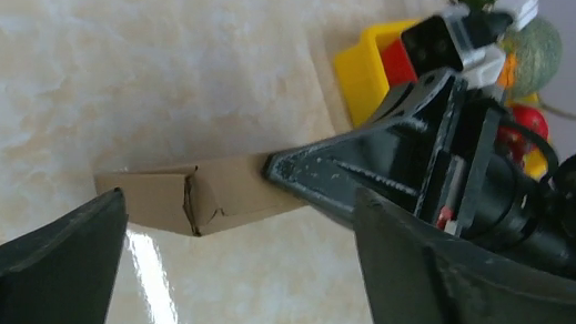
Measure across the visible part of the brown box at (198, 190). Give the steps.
Actual size ≈ 3.5 cm
Edge pixels: (195, 163), (204, 234)
Size in the image = sqrt((204 - 195)^2 + (234 - 163)^2) = 72 px
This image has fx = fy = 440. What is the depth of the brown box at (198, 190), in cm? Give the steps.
Distance from the camera = focal length * actual size / size in the image = 440 * 3.5 / 72 = 21.4 cm
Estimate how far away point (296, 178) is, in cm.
22.2
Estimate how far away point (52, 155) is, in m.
0.302
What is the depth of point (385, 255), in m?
0.115
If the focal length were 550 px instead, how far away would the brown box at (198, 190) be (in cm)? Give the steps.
Distance from the camera = focal length * actual size / size in the image = 550 * 3.5 / 72 = 26.7 cm
